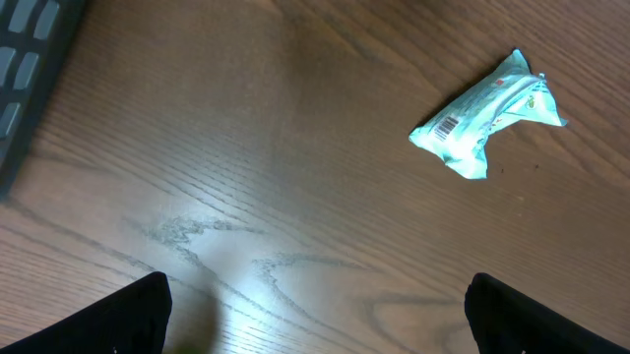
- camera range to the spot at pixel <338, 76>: 0.288 m.
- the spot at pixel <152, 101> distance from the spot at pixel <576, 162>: 0.421 m.
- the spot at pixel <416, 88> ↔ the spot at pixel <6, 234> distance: 0.391 m.
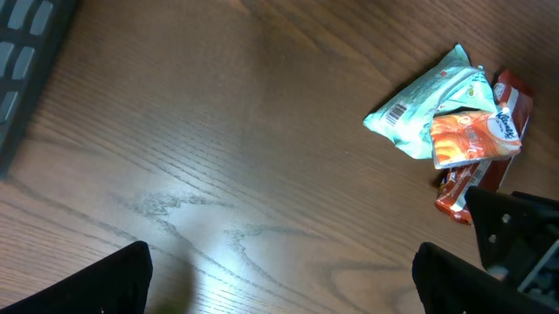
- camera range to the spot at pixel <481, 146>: 0.266 m.
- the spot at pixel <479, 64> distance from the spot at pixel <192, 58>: 0.304 m.
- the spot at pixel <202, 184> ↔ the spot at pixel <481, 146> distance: 0.276 m.
